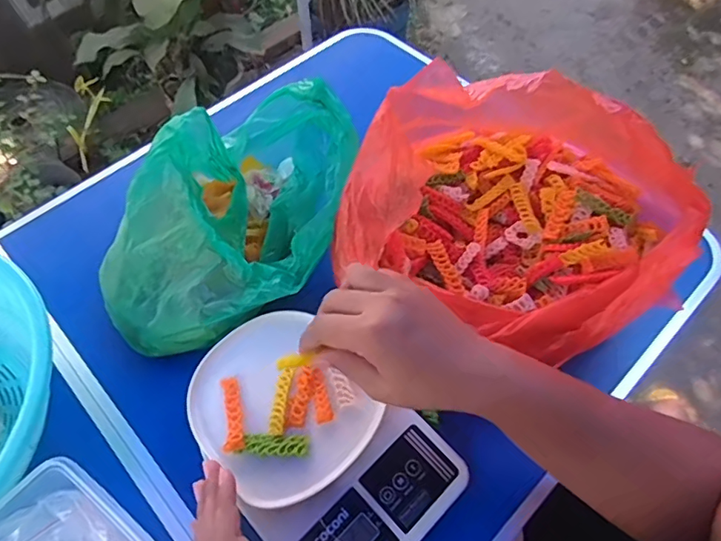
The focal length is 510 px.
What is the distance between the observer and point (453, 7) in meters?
1.953

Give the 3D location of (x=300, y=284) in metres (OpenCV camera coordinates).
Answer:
(-0.056, 0.013, 0.475)

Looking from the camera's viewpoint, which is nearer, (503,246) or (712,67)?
(503,246)

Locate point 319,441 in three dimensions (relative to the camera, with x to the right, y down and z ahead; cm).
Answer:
(-3.4, 14.0, 41.4)

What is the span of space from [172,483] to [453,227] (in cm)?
35.2

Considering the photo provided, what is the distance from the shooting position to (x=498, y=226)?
520 millimetres

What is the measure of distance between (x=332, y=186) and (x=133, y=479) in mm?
316

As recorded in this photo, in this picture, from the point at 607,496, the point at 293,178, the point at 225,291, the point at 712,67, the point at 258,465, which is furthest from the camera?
the point at 712,67

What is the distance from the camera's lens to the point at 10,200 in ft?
3.296

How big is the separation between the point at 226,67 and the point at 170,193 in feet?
3.808

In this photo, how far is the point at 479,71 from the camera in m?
1.776

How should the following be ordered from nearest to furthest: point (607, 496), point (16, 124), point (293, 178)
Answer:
1. point (607, 496)
2. point (293, 178)
3. point (16, 124)

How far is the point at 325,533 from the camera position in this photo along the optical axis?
398 millimetres

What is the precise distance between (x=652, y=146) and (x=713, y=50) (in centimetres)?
201.6

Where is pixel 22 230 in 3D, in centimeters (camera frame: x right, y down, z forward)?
(-39.2, -4.6, 58.9)

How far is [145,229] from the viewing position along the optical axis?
1.604 ft

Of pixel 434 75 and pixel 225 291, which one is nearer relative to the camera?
pixel 434 75

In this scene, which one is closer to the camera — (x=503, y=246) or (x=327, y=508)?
(x=327, y=508)

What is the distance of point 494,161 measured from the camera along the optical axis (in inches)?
21.24

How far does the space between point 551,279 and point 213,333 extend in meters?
0.317

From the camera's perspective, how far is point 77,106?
5.342ft

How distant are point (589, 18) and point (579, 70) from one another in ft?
1.360

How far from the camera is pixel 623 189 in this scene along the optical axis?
0.506 m
